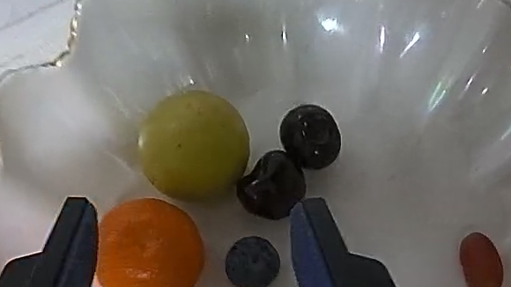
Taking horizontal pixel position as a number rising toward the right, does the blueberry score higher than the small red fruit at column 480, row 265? no
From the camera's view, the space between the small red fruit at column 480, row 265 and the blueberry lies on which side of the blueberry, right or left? right
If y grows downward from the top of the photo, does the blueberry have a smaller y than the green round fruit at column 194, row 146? no
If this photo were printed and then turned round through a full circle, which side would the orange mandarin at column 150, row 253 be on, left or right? left
